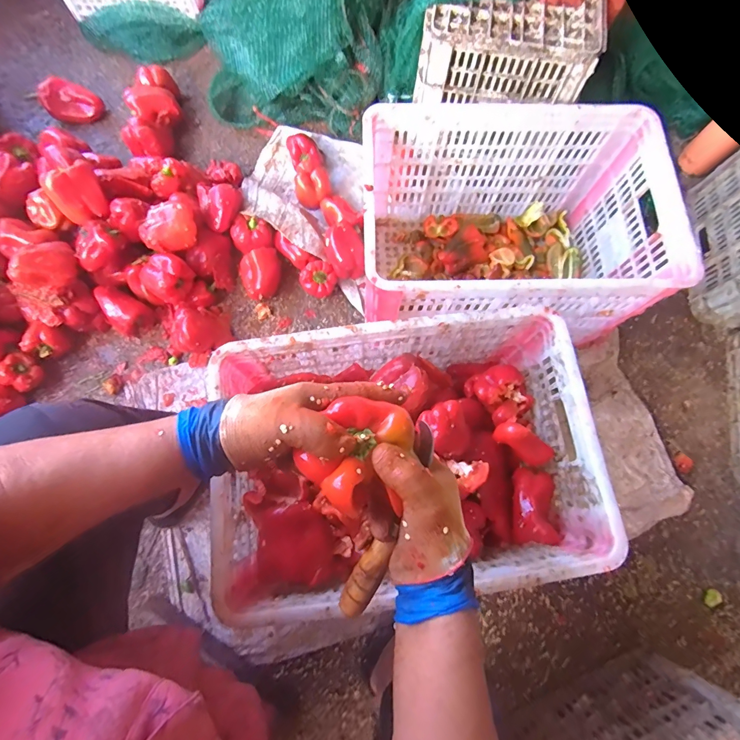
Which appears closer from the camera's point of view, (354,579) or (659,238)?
(354,579)

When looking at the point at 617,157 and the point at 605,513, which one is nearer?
the point at 605,513

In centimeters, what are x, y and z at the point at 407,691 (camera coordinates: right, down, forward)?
(2.7, 22.9, 27.6)

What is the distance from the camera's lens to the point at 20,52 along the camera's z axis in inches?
40.63

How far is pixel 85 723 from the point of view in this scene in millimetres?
193

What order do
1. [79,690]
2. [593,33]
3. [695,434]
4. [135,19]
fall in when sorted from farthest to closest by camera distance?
1. [135,19]
2. [695,434]
3. [593,33]
4. [79,690]

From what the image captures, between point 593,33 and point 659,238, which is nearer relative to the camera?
point 659,238

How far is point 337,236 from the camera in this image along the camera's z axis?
0.823m

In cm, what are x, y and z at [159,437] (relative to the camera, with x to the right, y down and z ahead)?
(-15.9, 5.1, 29.3)

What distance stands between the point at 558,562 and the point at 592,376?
18.59 inches

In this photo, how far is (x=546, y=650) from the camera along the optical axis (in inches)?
27.55

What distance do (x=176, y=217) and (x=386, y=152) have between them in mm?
428

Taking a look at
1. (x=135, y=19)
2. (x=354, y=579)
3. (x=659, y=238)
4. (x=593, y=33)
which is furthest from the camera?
(x=135, y=19)

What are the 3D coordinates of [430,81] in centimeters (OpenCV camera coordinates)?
(12.8, -60.7, 81.8)

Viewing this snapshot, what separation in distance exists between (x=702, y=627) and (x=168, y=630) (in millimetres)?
910

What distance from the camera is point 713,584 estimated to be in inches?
28.64

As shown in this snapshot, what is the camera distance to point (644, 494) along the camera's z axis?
2.472 feet

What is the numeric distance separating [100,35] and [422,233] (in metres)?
1.028

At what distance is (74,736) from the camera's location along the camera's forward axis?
7.21 inches

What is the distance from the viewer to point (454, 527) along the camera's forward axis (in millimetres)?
299

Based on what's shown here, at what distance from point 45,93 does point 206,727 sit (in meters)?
1.311

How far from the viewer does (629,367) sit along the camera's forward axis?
838 millimetres

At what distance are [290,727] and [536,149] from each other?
1132 millimetres
